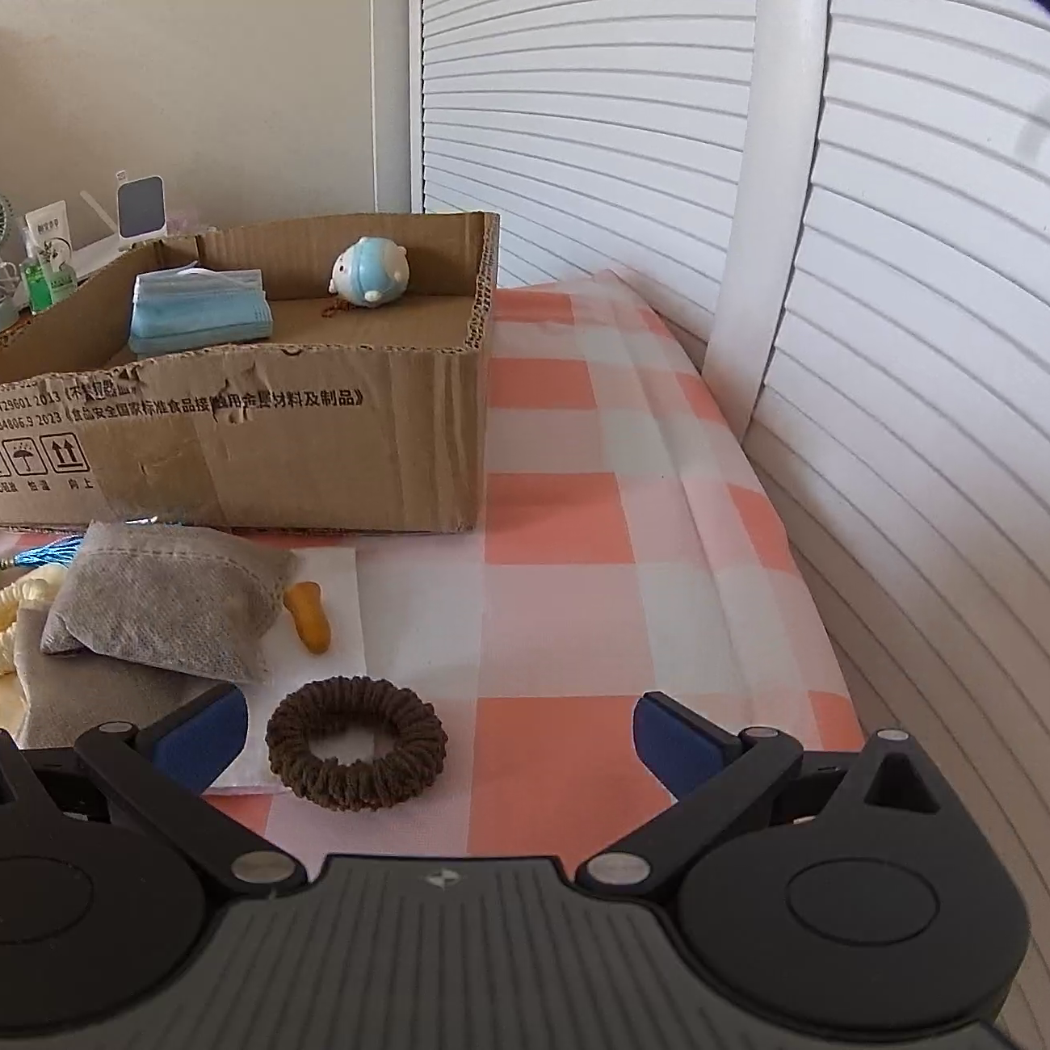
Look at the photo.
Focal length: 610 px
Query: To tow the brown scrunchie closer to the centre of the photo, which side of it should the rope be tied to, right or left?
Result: right
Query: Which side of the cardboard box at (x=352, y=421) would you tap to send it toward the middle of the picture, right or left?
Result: left
